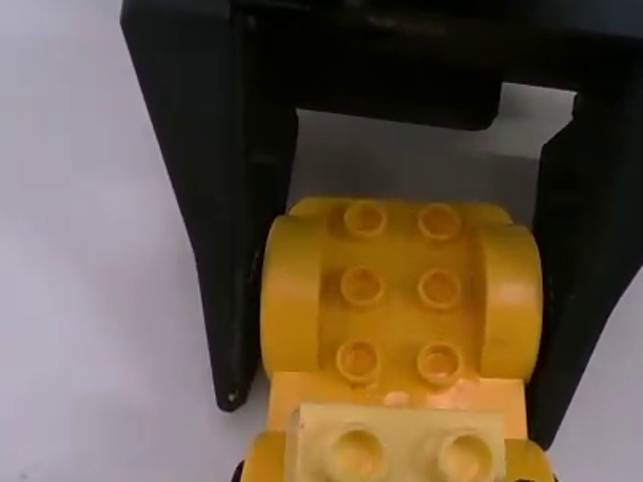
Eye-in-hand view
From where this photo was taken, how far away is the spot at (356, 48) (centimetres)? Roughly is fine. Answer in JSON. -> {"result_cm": 13}
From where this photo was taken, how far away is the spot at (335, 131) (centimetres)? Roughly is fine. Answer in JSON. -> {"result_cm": 18}
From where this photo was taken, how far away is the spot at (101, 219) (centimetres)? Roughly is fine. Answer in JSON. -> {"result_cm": 17}
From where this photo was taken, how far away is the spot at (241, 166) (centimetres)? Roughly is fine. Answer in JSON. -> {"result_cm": 11}
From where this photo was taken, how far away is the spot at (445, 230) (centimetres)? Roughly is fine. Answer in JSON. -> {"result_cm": 14}
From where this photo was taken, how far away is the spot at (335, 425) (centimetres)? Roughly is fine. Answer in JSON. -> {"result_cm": 9}
